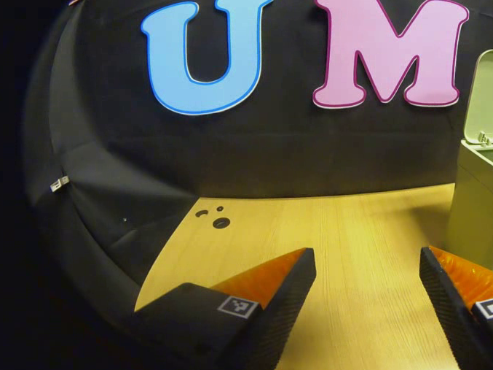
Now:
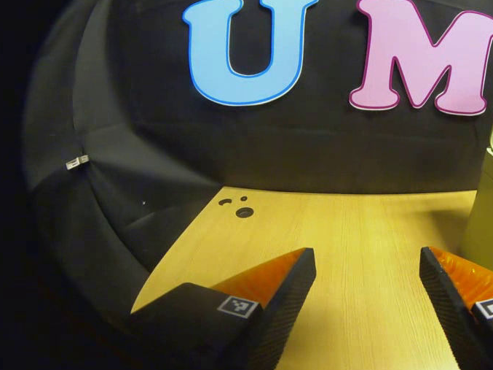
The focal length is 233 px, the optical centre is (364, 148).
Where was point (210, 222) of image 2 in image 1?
[189, 234]
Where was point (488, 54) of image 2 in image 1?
[458, 42]
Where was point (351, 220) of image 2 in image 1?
[329, 222]
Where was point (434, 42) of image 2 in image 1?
[399, 33]
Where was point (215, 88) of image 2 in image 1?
[176, 98]
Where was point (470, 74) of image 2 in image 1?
[439, 63]
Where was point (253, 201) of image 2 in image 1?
[229, 210]
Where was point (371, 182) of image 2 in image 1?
[345, 182]
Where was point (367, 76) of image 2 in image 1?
[330, 73]
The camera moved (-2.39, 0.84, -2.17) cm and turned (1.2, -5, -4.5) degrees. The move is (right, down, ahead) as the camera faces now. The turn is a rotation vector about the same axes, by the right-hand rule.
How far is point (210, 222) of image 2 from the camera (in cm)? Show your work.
In image 1: (189, 234)
Lens distortion: too large to triangulate
Depth ≈ 51.4 cm
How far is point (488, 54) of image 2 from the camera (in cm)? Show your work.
In image 1: (458, 42)
Lens distortion: too large to triangulate
Depth ≈ 48.5 cm
